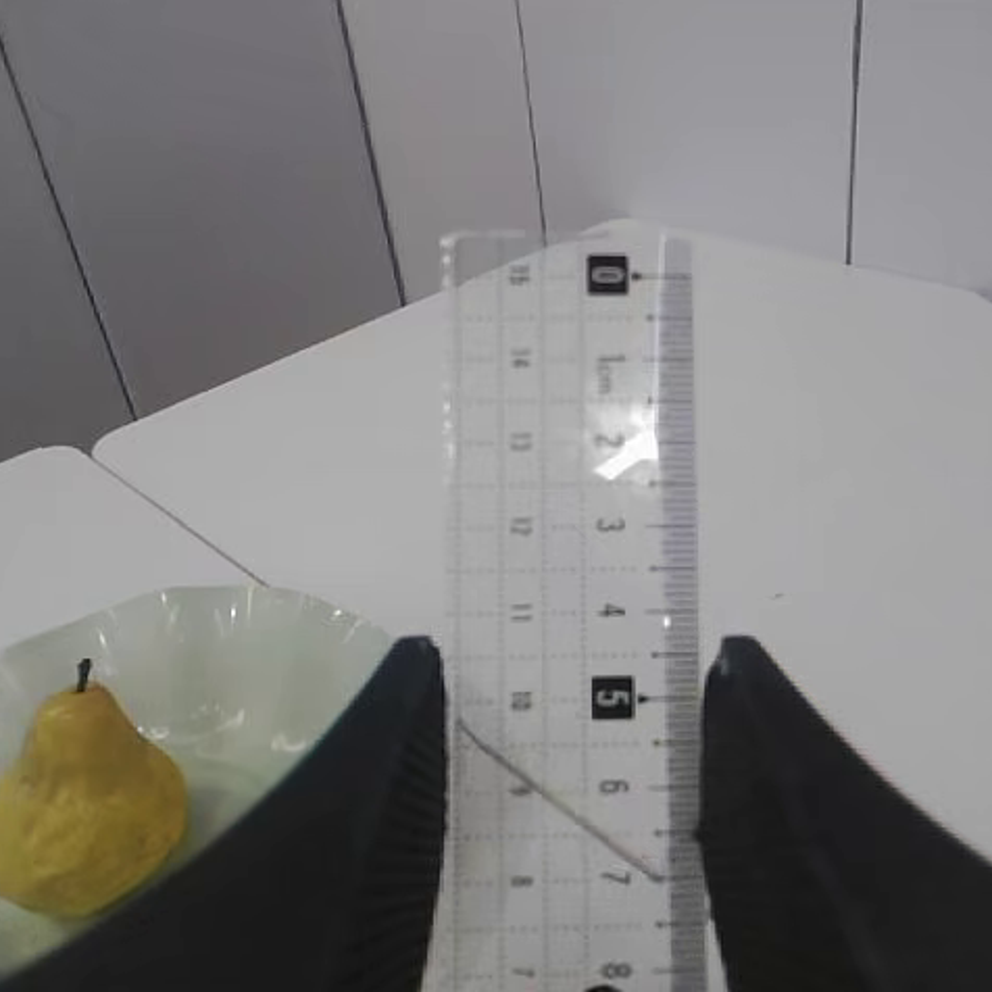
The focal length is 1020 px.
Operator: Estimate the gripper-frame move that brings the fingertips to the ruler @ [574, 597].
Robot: Right by 0.1 centimeters, up by 0.7 centimeters, forward by 0.5 centimeters.
